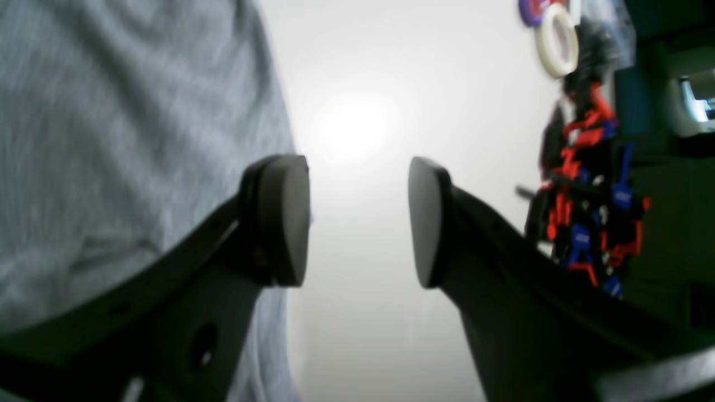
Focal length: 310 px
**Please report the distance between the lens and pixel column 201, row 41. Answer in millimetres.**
Approximately 218 millimetres.

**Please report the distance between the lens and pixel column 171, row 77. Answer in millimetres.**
Approximately 205 millimetres.

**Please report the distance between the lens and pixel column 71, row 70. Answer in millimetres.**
Approximately 175 millimetres.

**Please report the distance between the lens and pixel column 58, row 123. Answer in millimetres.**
Approximately 170 millimetres.

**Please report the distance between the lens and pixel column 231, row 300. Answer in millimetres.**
Approximately 79 millimetres.

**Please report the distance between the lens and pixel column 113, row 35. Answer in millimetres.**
Approximately 187 millimetres.

